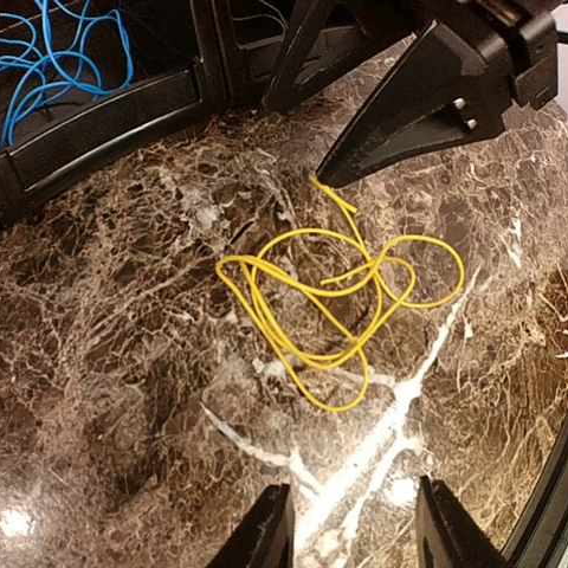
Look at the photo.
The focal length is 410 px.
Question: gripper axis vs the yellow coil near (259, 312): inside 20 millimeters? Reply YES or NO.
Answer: NO

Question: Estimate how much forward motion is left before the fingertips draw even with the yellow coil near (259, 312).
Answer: about 0.099 meters

